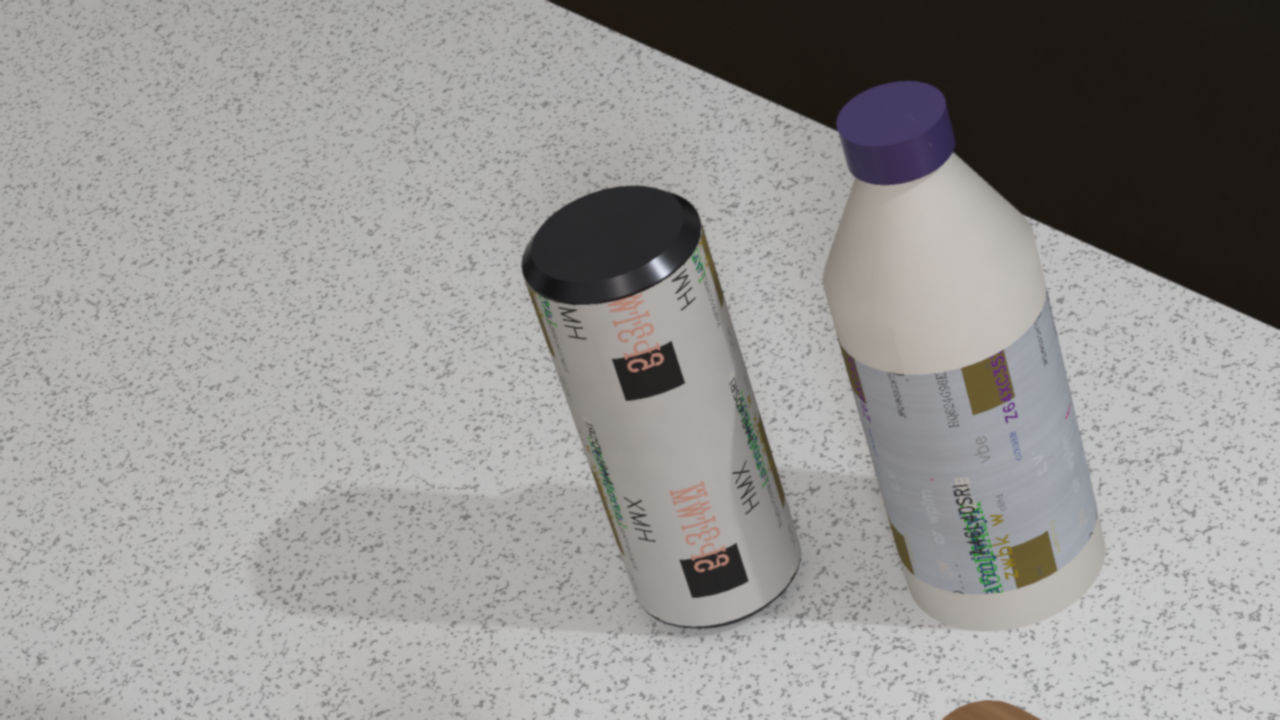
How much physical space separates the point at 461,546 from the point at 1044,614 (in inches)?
7.93

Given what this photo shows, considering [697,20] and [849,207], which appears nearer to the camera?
[849,207]

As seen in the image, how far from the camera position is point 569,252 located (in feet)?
2.993

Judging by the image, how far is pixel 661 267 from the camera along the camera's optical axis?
89.9 cm

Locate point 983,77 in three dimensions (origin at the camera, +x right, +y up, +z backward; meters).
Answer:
(0.136, 0.112, -1.274)

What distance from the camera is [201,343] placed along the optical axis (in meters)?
1.169

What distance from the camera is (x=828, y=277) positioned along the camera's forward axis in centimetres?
89.8

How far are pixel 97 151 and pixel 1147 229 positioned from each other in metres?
0.418

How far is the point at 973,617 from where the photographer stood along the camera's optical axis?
3.091ft

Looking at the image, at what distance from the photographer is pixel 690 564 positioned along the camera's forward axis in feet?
3.134

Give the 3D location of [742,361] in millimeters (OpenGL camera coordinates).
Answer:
(30, 0, -942)

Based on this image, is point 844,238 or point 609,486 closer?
point 844,238

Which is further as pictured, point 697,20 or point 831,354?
point 697,20

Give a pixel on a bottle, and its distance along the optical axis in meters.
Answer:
(957, 374), 0.885 meters

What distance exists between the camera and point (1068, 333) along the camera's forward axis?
41.09 inches

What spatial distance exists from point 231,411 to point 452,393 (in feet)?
0.273

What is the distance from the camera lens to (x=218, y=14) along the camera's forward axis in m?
1.361

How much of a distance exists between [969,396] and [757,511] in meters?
0.093
